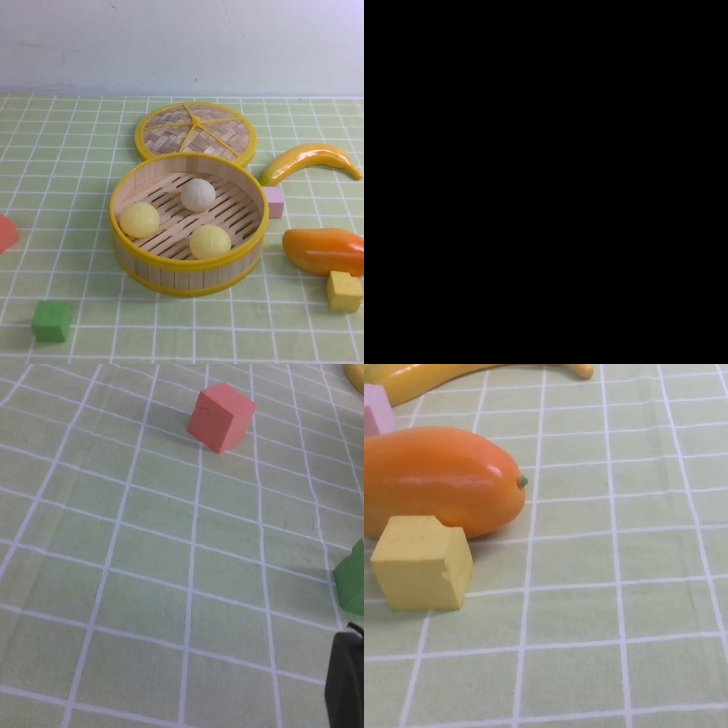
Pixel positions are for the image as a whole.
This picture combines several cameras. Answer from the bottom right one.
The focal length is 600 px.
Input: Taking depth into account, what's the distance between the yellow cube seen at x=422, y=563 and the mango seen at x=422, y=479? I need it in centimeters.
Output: Looks like 5.1 cm.
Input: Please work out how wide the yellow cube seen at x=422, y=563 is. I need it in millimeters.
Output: Somewhere near 53 mm.
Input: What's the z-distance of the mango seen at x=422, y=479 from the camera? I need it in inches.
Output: Estimated at 12.5 in.
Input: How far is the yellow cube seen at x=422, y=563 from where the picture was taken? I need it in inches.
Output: Approximately 11.6 in.
